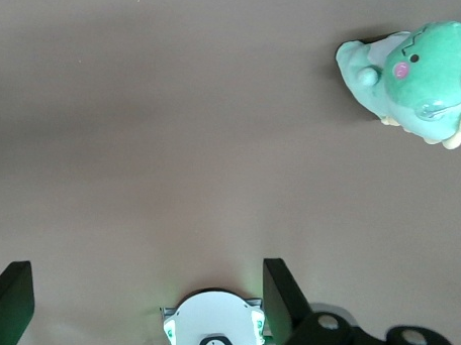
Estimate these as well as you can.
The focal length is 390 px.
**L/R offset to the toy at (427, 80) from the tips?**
Estimate: 10.3 inches to the right.

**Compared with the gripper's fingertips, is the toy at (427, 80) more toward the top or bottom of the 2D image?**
The toy at (427, 80) is nearer the top of the 2D image than the gripper's fingertips.

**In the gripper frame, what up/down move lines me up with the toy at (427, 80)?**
It's 3.1 inches up.

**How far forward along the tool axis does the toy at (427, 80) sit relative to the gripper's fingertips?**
Approx. 8.9 inches.

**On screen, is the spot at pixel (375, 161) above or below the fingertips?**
The spot at pixel (375, 161) appears above the fingertips in the image.

